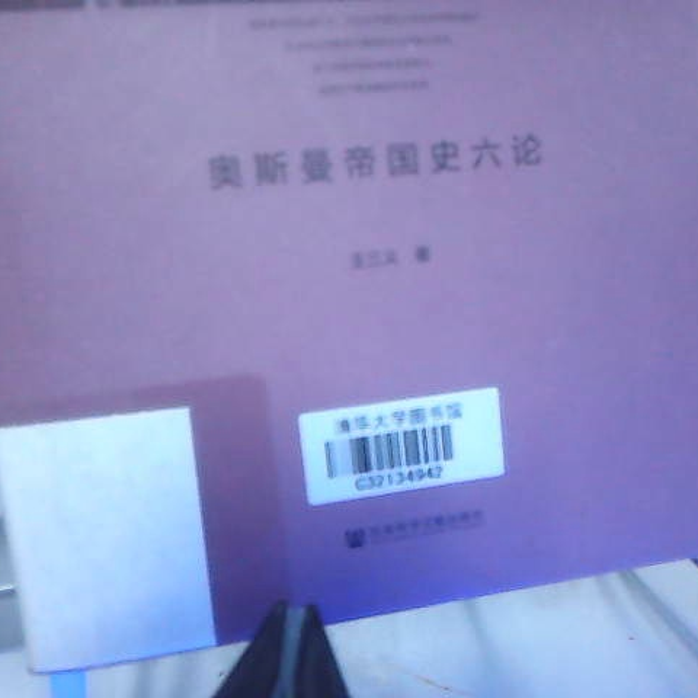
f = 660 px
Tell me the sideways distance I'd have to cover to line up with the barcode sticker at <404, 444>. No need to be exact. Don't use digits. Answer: Two centimetres right
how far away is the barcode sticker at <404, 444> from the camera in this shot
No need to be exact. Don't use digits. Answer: Thirteen centimetres
